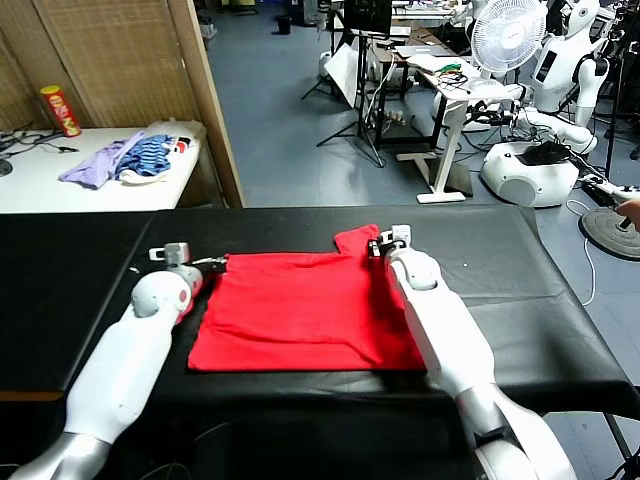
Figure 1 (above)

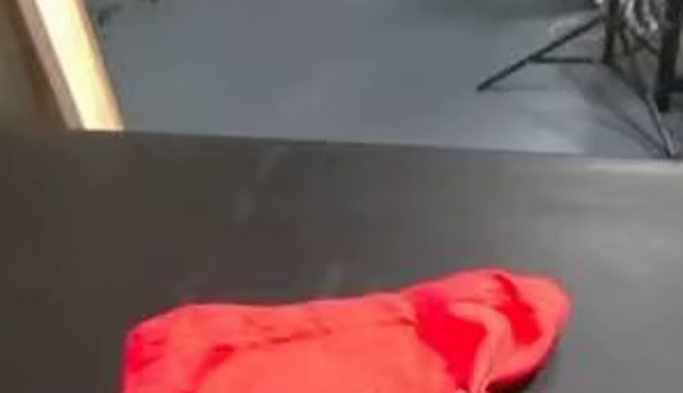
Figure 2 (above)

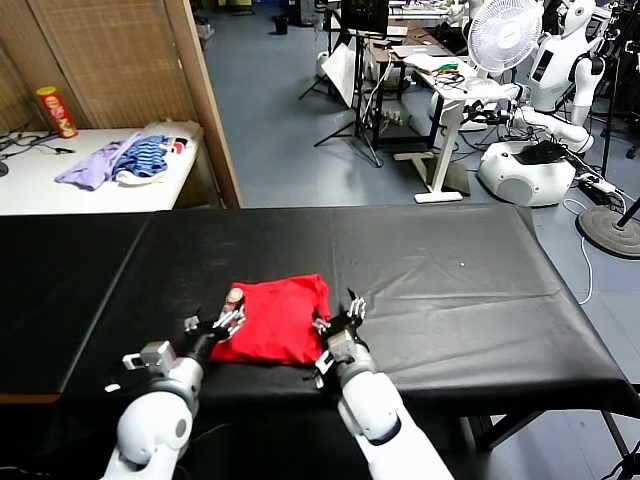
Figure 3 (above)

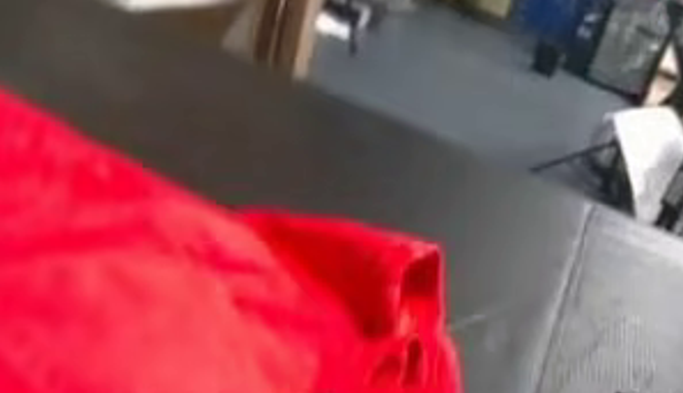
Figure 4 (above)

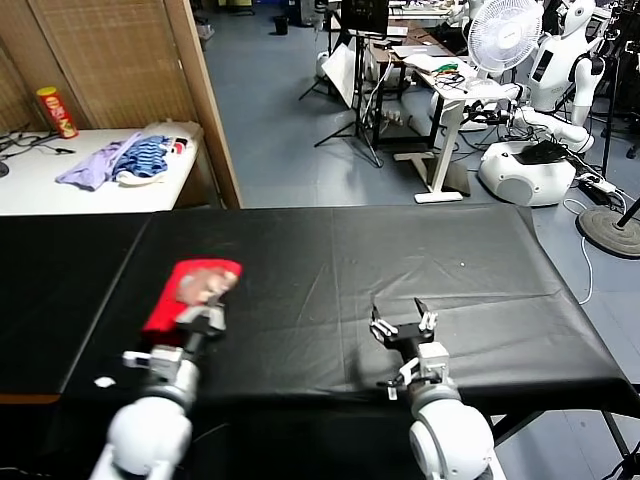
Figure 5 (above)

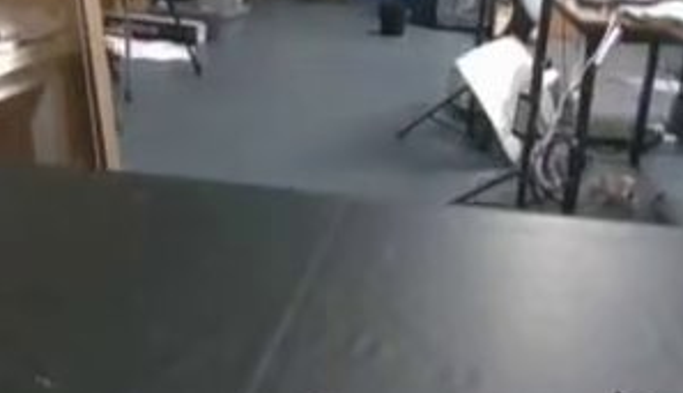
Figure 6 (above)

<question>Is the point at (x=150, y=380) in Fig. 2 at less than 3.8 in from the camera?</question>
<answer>No.</answer>
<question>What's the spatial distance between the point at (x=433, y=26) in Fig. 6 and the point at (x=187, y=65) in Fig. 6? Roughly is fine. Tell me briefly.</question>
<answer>It comes to 99 in.</answer>
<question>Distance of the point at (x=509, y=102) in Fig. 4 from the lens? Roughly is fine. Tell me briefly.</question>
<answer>I'd estimate 177 in.</answer>
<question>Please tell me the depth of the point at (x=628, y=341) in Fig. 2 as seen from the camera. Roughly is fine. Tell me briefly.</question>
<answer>About 9 in.</answer>
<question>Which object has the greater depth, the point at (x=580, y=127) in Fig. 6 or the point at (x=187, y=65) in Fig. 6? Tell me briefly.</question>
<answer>It's the point at (x=187, y=65) in Fig. 6.</answer>
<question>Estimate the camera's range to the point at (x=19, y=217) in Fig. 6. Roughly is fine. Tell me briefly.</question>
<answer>Depth: 24 in.</answer>
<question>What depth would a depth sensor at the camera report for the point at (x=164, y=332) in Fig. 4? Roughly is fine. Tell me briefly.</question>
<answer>That's 9 in.</answer>
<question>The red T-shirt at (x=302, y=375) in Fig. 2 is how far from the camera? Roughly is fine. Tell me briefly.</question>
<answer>About 10 in.</answer>
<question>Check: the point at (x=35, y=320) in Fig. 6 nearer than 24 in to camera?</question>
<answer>Yes.</answer>
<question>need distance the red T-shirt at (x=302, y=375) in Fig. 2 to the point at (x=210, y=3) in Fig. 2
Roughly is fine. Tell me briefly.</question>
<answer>Approximately 119 in.</answer>
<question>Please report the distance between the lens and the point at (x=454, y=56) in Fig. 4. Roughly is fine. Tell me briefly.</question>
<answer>Depth: 208 in.</answer>
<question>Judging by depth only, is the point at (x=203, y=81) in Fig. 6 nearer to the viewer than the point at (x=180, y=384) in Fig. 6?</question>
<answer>No.</answer>
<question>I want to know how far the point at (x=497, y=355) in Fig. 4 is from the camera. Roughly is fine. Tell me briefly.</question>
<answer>Roughly 13 in.</answer>
